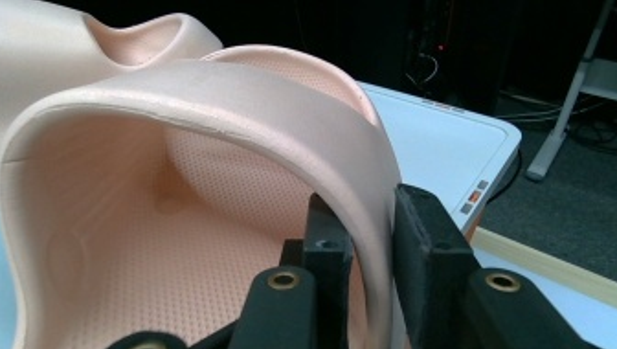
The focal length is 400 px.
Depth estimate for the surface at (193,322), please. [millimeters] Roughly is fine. Roughly 157 millimetres
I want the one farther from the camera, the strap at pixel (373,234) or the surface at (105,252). The surface at (105,252)
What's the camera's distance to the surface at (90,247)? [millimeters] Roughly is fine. Roughly 160 millimetres
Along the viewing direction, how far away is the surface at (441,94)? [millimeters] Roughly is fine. Roughly 1969 millimetres
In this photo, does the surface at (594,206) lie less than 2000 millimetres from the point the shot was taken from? Yes
